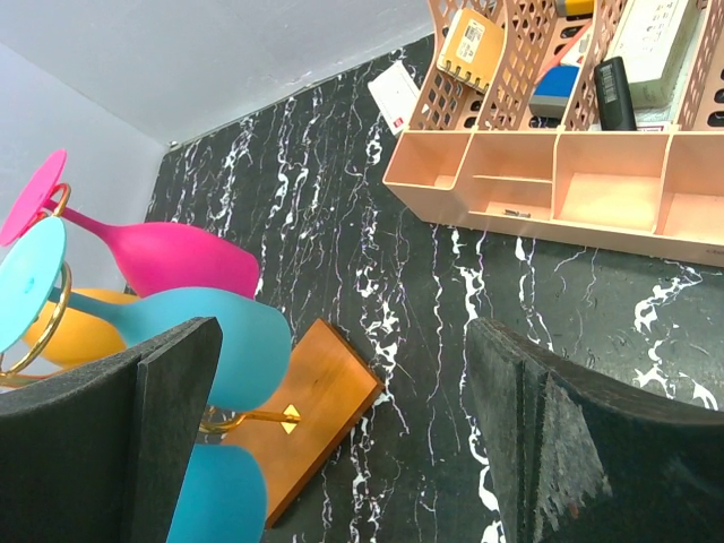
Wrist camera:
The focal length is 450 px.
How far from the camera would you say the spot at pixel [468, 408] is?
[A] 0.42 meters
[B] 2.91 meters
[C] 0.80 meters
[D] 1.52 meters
A
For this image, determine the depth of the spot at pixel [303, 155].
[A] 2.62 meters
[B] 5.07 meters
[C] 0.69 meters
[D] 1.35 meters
C
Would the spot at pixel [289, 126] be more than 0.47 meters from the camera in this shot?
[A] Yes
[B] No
A
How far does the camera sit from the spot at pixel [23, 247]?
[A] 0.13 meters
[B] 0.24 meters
B
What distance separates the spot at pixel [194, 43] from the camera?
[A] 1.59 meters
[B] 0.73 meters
B
